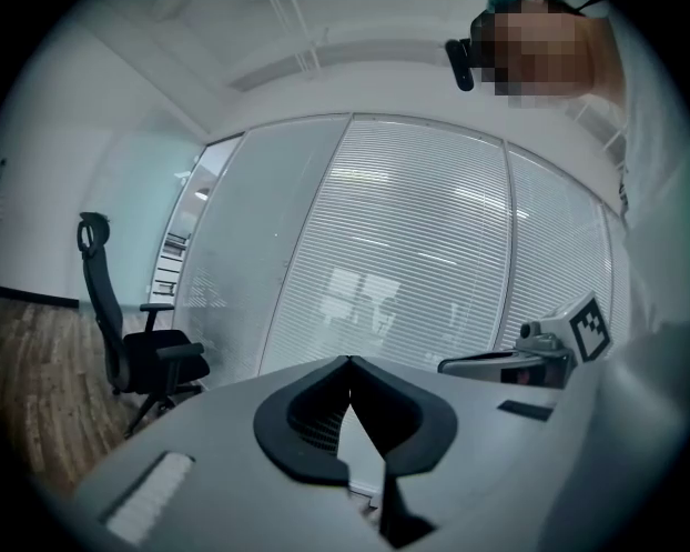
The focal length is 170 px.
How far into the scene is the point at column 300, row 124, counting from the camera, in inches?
About 43.9 inches.
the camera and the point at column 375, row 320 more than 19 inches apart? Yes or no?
Yes.
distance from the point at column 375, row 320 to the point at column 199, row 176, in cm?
About 298.7 centimeters.
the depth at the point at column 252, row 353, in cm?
About 87.8 centimeters.
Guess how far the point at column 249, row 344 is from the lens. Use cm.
About 89.3 centimeters.
